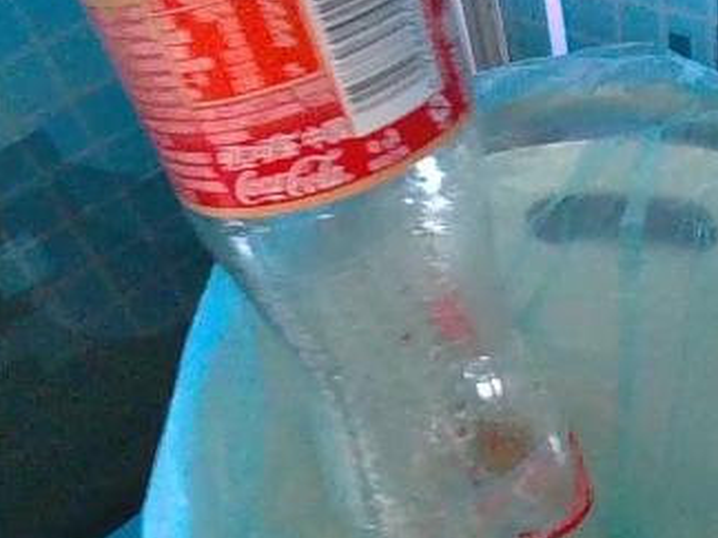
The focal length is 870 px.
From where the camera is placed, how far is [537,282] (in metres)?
0.408

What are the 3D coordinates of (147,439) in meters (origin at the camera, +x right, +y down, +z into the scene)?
(-0.158, 0.130, 0.682)

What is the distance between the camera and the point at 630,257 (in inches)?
15.10

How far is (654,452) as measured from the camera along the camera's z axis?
1.398ft

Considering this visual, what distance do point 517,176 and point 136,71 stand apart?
0.853ft

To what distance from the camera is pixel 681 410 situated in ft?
1.324

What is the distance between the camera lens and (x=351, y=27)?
14.3 centimetres

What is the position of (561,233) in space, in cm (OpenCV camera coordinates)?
(9.4, -1.6, 39.6)

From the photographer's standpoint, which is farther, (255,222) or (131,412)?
(131,412)

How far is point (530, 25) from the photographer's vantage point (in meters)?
0.640

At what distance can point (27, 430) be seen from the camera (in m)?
0.623

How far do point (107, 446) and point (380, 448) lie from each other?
0.509m

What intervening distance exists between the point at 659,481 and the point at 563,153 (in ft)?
0.612

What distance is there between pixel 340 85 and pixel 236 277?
0.048 m

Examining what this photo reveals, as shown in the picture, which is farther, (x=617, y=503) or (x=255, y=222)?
(x=617, y=503)

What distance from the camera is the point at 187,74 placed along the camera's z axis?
14.6 centimetres

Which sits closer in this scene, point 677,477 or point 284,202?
point 284,202
